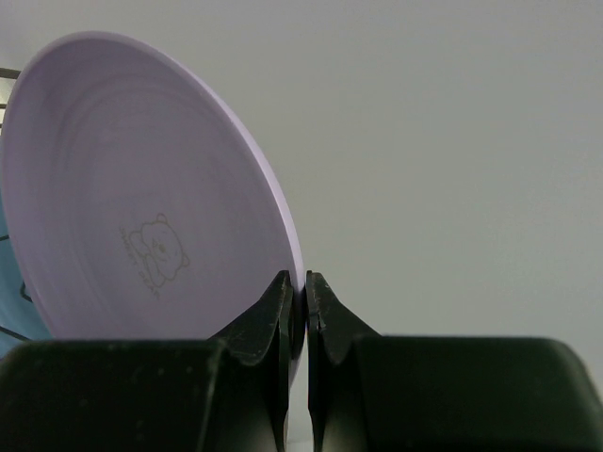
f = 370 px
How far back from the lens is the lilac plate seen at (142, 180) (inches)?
around 7.3 inches
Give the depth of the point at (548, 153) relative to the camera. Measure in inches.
around 14.9 inches
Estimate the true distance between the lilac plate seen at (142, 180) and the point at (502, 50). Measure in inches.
around 12.7 inches
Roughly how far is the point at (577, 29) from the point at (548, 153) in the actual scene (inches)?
around 4.6 inches
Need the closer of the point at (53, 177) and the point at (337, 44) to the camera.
the point at (53, 177)
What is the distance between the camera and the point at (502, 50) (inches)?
around 12.8 inches
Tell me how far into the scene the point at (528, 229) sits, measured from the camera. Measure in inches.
around 17.2 inches
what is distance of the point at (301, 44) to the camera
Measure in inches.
around 13.1 inches
